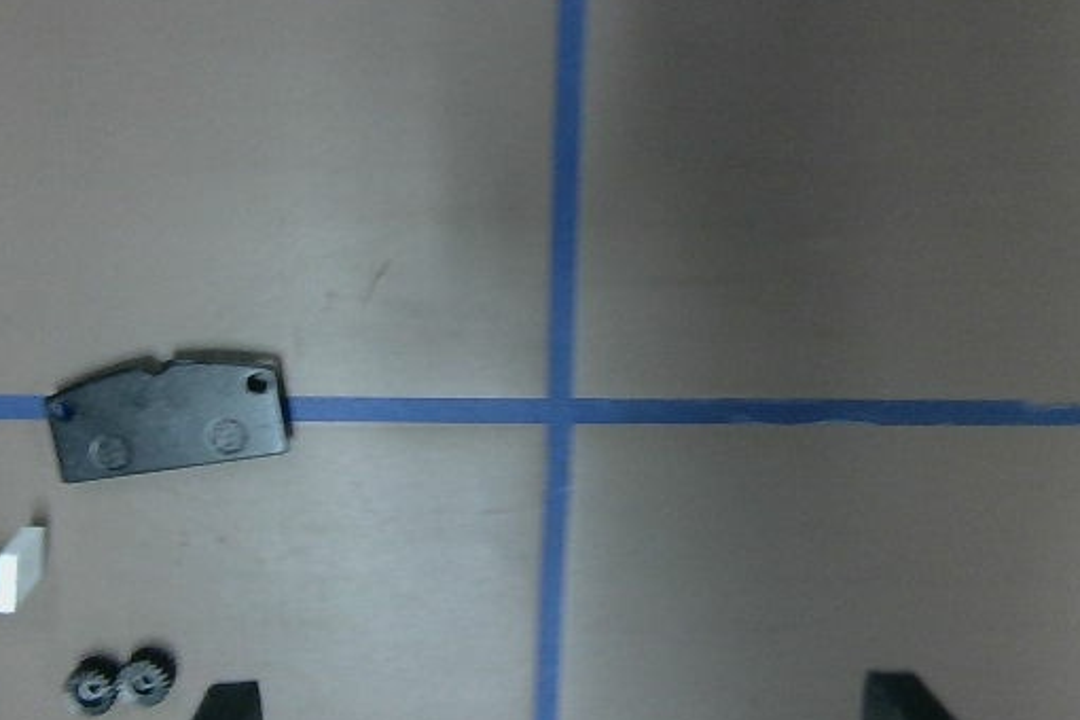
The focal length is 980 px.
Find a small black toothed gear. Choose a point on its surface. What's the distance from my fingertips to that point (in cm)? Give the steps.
Where the fingertips would meet: at (556, 699), depth ≈ 16.0 cm
Small black toothed gear: at (147, 676), depth ≈ 39.9 cm
Ahead = object depth - fingertip depth = 39.9 - 16.0 = 23.9 cm
Right of the fingertips ≈ -14.8 cm
Down from the fingertips ≈ 7.6 cm
Distance = √(ahead² + right² + down²) = √(23.9² + (-14.8)² + 7.6²) = 29.1 cm
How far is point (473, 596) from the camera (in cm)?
39.5
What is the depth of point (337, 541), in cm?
39.2
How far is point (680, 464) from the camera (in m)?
0.381
